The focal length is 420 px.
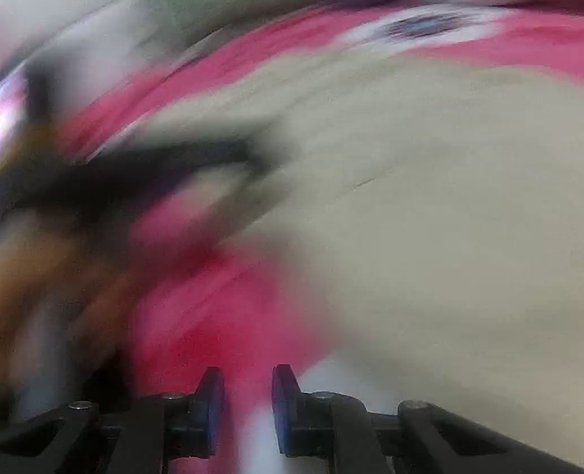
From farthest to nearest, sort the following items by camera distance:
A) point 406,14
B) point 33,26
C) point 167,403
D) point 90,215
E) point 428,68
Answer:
point 33,26 → point 406,14 → point 428,68 → point 90,215 → point 167,403

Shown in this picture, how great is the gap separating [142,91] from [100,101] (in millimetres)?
191

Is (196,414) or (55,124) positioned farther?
(55,124)

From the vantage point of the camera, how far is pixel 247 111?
0.359 m

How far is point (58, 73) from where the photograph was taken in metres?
0.204

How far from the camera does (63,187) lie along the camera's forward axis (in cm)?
17.1

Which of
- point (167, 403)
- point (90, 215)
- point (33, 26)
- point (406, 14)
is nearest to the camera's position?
point (167, 403)

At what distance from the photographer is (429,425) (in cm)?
7.7

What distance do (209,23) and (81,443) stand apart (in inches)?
32.96

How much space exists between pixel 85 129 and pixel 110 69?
0.264 m

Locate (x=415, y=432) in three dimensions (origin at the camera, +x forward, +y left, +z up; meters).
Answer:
(0.074, -0.025, -0.038)

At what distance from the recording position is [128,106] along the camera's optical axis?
0.664m

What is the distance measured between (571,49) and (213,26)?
641 millimetres

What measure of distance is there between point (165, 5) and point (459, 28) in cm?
60.3

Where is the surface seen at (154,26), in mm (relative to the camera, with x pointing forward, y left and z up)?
(873, 308, 506)

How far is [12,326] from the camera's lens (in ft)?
0.489

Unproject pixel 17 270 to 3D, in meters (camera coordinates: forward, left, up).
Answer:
(0.153, 0.117, -0.012)

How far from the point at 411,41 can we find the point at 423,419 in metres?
0.541

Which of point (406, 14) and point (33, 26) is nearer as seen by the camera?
point (406, 14)

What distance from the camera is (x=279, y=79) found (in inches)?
15.43

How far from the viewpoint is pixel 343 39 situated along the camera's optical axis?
23.83 inches

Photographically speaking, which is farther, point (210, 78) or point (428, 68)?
point (210, 78)

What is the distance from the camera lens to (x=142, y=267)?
0.214 m
